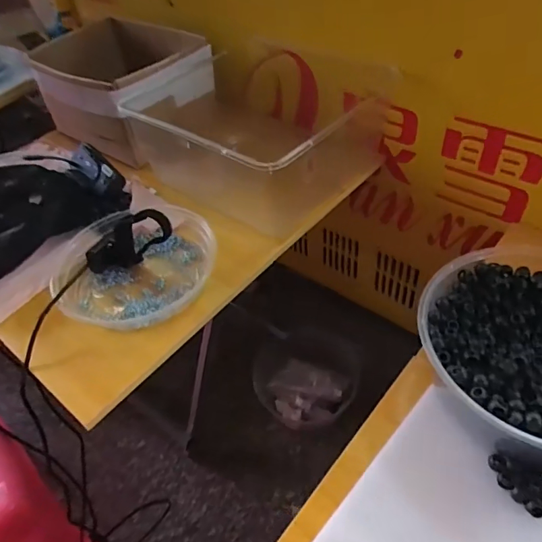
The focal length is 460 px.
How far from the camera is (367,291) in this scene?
1.254 meters

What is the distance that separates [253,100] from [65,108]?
0.396m

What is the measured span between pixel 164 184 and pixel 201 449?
0.668 m

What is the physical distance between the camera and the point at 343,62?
0.776 metres

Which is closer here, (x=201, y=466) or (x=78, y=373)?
(x=78, y=373)

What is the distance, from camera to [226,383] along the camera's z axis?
1.158 m

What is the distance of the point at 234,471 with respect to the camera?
1109 mm

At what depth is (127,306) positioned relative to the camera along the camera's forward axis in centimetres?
62.6

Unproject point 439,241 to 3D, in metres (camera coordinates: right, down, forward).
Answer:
(0.321, -0.057, 0.865)

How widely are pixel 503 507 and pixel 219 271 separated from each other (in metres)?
0.422

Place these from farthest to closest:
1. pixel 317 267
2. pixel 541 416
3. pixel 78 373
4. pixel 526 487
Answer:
pixel 317 267 > pixel 78 373 > pixel 526 487 > pixel 541 416

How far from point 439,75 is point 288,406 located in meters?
0.811

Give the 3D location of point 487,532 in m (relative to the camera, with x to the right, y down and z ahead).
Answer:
(0.202, 0.244, 0.425)

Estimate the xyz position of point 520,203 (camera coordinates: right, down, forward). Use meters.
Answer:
(0.391, -0.106, 0.714)

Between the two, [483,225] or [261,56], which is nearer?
[483,225]

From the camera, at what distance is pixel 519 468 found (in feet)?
1.465

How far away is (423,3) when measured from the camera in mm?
624

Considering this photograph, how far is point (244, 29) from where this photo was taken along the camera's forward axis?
3.108ft

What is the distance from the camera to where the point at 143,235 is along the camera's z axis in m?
0.737

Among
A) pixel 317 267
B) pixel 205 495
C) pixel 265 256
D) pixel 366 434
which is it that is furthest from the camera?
pixel 317 267

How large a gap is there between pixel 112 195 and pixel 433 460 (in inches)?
25.16

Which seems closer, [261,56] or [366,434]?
[366,434]

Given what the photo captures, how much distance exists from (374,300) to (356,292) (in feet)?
0.199
